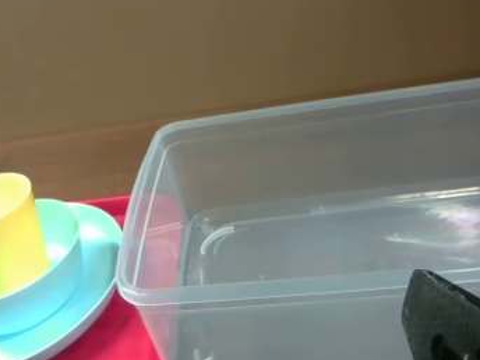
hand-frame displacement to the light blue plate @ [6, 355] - left: 5.0 inches; down: 8.0 inches; forward: 5.7 inches
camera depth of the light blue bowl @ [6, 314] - 12.3 inches
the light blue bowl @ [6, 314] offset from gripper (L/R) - left: 5.0 inches
